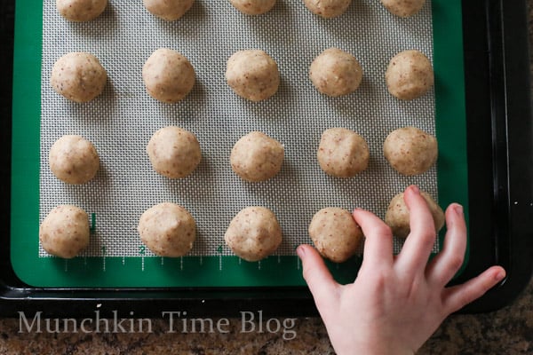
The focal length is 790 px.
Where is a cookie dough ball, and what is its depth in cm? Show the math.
Location: (403, 216)
Endpoints: (385, 217), (443, 212)
Size in the image = √((443 − 385)² + (217 − 212)²) = 58 px
Physical size ≈ 3.8 cm
Depth = focal length × physical size ÷ size in the image = 790 × 3.8 ÷ 58 = 51.8 cm
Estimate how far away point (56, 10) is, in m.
0.527
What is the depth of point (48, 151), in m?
0.521
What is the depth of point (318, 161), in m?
0.522
